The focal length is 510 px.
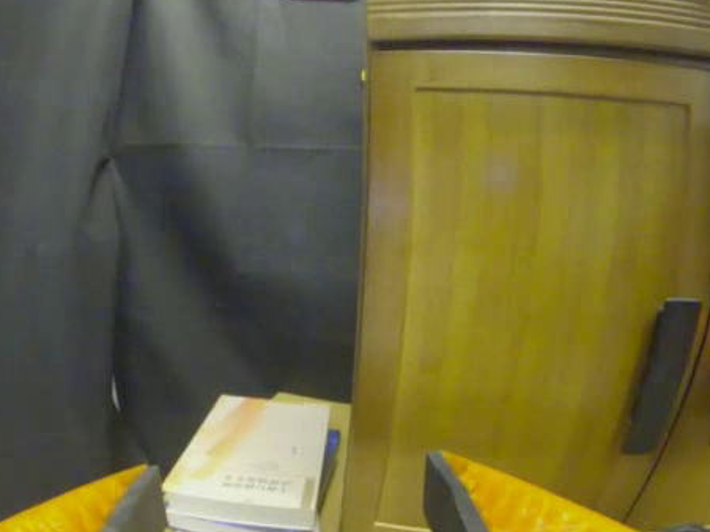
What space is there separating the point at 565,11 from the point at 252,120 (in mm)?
738

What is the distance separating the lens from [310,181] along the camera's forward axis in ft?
3.209

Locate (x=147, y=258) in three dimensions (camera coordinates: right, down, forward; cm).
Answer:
(-43.4, -1.2, 99.1)

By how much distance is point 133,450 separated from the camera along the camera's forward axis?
41.08 inches

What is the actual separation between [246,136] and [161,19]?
372 millimetres

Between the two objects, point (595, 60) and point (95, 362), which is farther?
point (95, 362)

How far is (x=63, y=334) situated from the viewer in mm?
842

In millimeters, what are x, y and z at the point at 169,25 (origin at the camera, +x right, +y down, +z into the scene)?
(-391, -590, 921)

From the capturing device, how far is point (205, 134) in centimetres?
95.8

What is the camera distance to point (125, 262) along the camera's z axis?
3.238ft

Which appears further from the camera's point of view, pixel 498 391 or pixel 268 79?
pixel 268 79

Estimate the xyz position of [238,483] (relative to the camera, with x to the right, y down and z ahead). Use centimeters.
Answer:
(-12.5, 29.0, 52.3)

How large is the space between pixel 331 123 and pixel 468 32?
24.52 inches

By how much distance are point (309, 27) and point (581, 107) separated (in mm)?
772

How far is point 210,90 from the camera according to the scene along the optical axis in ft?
3.112

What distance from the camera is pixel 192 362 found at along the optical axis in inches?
41.02

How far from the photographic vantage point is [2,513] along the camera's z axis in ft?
2.251

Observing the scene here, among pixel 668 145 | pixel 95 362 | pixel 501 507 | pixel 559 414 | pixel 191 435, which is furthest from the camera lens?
pixel 191 435

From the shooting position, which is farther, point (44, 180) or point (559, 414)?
point (44, 180)

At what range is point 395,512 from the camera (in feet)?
1.612

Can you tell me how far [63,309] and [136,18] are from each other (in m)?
0.739

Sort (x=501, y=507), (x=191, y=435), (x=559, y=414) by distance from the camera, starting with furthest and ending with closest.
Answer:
(x=191, y=435) > (x=559, y=414) > (x=501, y=507)

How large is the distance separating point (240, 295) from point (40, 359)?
0.433 m
